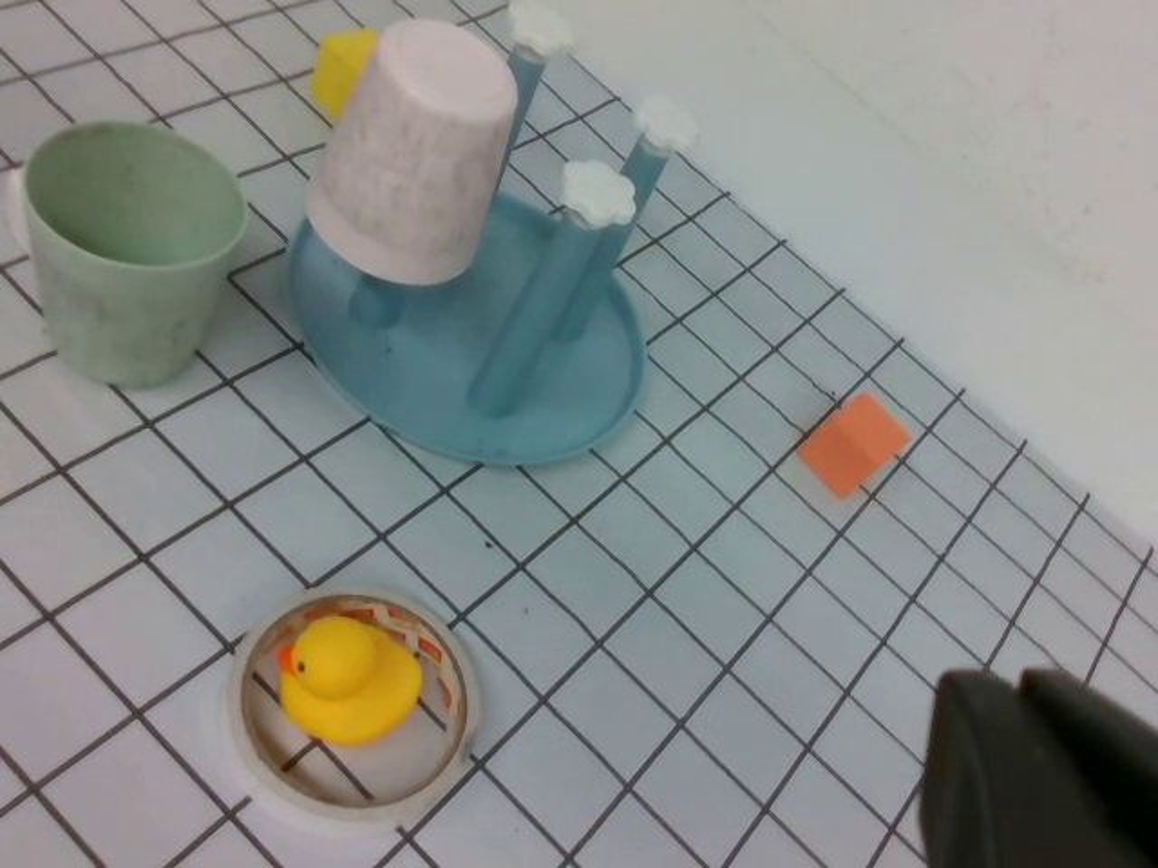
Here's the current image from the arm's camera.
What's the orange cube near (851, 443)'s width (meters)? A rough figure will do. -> 0.05
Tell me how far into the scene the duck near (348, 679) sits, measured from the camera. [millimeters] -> 375
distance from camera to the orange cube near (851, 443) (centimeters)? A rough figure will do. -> 56
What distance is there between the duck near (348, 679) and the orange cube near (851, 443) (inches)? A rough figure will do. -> 12
